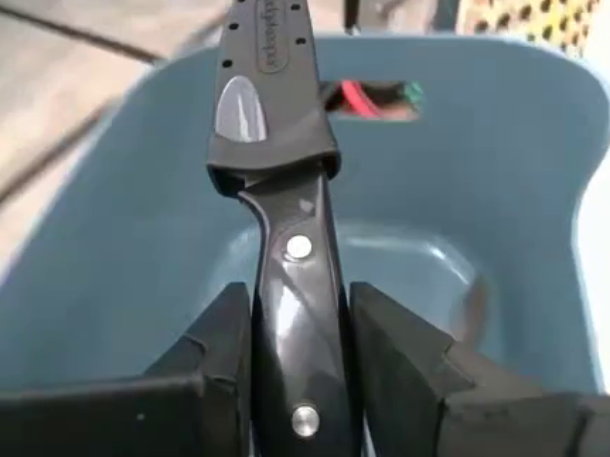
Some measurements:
Estimate depth: the spot at 491,268.
1: 0.502 meters
2: 0.244 meters
3: 0.058 meters
4: 0.119 meters
2
Estimate depth: the spot at 177,251.
1: 0.321 meters
2: 0.157 meters
3: 0.224 meters
3
Estimate depth: the spot at 142,200.
1: 0.192 meters
2: 0.342 meters
1
Estimate depth: the spot at 266,358.
1: 0.134 meters
2: 0.517 meters
3: 0.264 meters
4: 0.069 meters
4
Estimate depth: the spot at 89,282.
1: 0.352 meters
2: 0.079 meters
3: 0.037 meters
4: 0.166 meters
4
Estimate depth: the spot at 280,72.
1: 0.060 meters
2: 0.506 meters
3: 0.249 meters
4: 0.123 meters
4
how far apart the spot at 266,358 and the spot at 280,72
1: 0.139 meters
2: 0.082 meters
2
